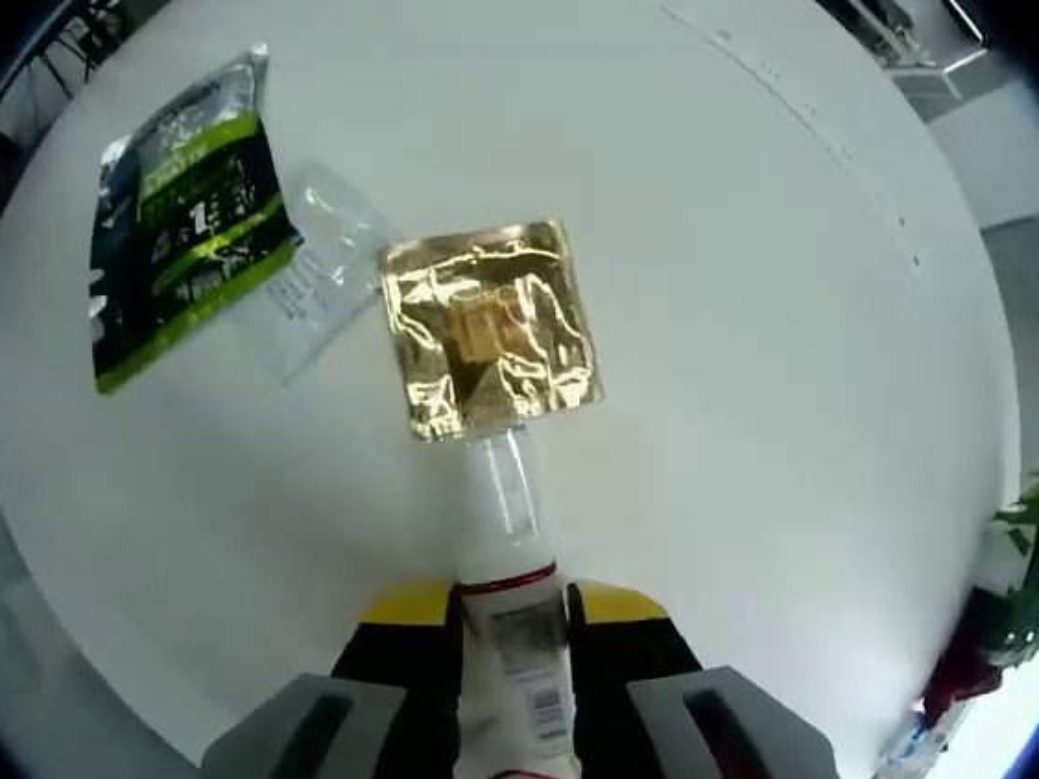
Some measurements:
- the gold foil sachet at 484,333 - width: 6.4 cm
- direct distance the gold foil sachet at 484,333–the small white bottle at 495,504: 5.5 cm
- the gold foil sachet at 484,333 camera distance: 12.4 cm
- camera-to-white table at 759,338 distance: 13.9 cm
